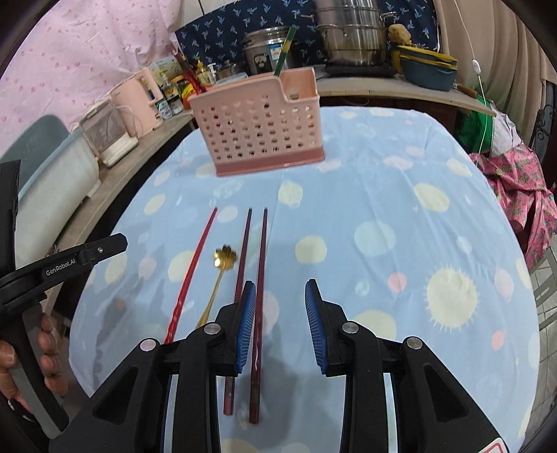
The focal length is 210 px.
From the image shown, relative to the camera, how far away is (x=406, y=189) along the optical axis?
24.6 cm

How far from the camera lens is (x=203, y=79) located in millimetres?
866

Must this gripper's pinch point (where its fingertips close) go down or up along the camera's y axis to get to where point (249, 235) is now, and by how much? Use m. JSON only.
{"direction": "up", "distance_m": 0.035}

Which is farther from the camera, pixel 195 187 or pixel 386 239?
pixel 195 187

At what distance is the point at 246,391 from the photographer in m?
0.147

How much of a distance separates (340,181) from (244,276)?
0.173 metres

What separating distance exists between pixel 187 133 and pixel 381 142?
632 millimetres

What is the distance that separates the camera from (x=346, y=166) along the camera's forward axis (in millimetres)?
295

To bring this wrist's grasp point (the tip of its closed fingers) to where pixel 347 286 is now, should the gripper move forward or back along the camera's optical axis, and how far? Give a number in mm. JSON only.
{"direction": "forward", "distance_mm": 62}

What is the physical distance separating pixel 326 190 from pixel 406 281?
0.152m

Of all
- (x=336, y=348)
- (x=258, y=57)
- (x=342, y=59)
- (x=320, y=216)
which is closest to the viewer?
(x=336, y=348)

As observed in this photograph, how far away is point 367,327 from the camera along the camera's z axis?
0.163 meters

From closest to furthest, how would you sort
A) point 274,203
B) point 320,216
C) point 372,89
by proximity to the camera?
point 320,216 → point 274,203 → point 372,89

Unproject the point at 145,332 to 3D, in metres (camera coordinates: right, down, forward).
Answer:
(-0.157, 0.115, 0.198)

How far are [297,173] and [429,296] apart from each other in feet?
0.772

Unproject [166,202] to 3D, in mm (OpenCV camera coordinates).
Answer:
(-202, -57, 343)

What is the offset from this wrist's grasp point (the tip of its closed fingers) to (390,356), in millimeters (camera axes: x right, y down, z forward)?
(41, 10, -64)

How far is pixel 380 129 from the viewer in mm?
366

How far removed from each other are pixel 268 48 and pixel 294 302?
0.949 m

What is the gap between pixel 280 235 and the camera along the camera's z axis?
247 millimetres

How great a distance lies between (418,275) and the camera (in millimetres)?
178

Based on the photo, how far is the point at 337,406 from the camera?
127mm

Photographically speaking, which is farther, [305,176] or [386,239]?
[305,176]

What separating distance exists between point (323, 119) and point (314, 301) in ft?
1.452

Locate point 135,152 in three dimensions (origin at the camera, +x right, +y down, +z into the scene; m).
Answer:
(-0.434, -0.245, 0.508)

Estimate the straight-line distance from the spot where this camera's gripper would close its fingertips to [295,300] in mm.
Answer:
71

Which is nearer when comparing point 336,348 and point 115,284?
point 336,348
